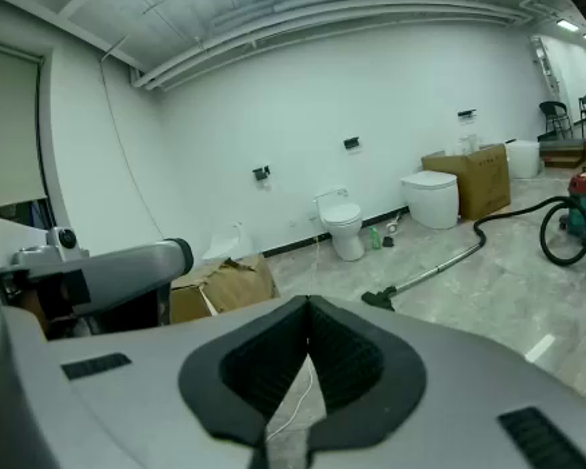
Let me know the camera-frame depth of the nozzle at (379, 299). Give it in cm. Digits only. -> 124
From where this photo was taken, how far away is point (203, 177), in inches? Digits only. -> 93
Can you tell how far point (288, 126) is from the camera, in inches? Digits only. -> 84
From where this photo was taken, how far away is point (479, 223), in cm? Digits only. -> 144
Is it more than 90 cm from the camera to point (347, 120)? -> Yes.
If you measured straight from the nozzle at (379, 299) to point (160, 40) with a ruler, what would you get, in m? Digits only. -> 3.26
